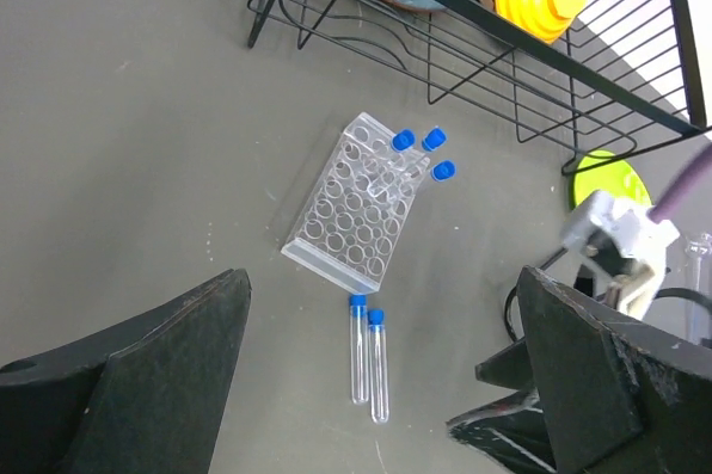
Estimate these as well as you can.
In the camera image, which side of the blue cap at (435, 139) is the gripper on: left or right? left
As the frame is displayed, does the blue cap at (435, 139) sit down or up from the test tube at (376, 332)? up
